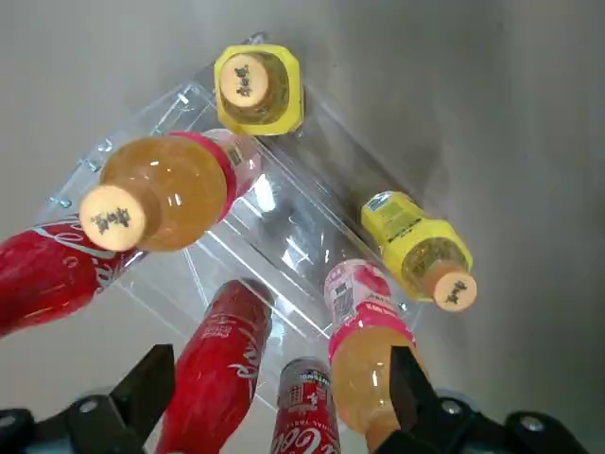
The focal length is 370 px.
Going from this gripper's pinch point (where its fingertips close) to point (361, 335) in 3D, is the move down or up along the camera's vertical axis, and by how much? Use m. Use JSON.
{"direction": "down", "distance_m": 0.020}

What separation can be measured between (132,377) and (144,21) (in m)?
0.411

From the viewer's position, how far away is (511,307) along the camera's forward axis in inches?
18.88

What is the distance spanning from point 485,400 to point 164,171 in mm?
546

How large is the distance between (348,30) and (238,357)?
351 mm

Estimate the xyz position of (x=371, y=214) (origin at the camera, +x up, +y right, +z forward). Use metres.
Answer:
(0.020, 0.074, 0.401)

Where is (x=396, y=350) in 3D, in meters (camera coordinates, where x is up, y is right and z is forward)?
(-0.043, 0.034, 0.133)

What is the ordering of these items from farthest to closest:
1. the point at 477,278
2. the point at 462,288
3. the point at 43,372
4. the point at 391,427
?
the point at 43,372, the point at 477,278, the point at 462,288, the point at 391,427

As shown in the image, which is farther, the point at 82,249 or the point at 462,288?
the point at 462,288

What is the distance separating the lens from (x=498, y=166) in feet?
1.408

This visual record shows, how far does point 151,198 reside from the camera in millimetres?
161

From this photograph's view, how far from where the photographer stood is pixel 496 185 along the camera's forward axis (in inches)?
17.15

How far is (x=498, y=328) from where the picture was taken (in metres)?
0.488

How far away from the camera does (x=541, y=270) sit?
0.464 metres

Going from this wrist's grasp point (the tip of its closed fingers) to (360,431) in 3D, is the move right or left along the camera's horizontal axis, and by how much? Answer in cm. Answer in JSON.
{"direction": "right", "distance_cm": 4.1}

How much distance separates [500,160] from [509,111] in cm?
5.5

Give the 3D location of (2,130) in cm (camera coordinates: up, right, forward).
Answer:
(12.1, -35.6, 42.9)

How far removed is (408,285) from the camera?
28.1cm

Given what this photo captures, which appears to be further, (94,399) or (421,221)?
(421,221)

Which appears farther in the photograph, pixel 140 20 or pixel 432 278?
pixel 140 20

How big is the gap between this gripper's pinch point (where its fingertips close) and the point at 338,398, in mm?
99

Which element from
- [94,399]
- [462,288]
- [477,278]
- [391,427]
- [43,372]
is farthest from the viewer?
[43,372]

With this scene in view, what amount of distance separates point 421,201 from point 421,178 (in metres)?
0.029

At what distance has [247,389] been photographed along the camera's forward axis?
0.208 meters

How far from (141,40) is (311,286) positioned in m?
0.346

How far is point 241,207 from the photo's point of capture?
0.450 metres

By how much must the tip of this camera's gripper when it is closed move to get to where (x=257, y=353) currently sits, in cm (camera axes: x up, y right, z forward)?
(-2.9, -2.2, 8.5)
